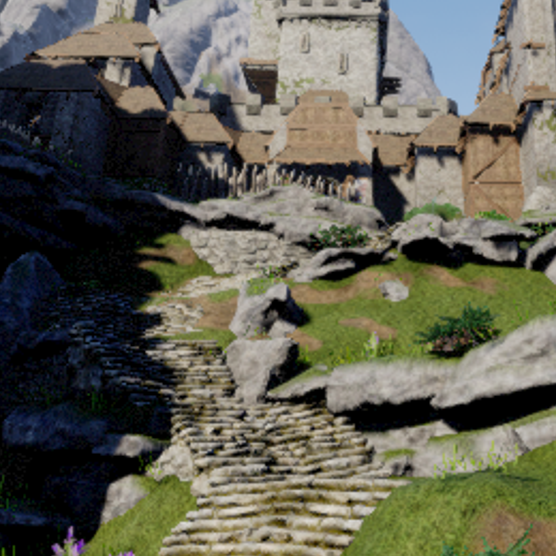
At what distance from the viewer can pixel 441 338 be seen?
14.9 meters

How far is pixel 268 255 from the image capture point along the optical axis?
3221 centimetres

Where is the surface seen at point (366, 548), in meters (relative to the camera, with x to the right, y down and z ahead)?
(1.22, 3.45, 9.22)

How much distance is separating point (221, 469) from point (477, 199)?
27.4 meters

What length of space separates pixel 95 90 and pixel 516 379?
103 ft

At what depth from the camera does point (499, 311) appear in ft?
72.8

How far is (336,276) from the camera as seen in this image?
82.6ft

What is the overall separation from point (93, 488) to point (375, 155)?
31.2 metres

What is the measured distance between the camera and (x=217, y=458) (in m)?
14.4

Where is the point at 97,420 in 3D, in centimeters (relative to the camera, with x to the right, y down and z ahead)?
(-372, 296, 1619)

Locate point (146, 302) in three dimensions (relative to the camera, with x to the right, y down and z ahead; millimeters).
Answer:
(-4241, 691, 24702)

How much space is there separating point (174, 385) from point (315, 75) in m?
53.4

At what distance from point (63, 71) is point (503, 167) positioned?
2549cm

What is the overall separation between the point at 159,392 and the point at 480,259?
13.6 metres

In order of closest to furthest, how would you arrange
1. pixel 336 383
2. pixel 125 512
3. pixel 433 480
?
pixel 433 480 < pixel 125 512 < pixel 336 383

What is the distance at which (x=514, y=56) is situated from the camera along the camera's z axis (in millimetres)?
39673

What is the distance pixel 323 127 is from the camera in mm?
42847

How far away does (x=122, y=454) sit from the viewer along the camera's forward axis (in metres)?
15.4

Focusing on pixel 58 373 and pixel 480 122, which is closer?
pixel 58 373

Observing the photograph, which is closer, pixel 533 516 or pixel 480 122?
pixel 533 516

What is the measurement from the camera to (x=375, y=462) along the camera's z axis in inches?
603

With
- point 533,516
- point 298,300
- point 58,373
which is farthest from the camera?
point 298,300

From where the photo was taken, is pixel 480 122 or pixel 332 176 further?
pixel 332 176
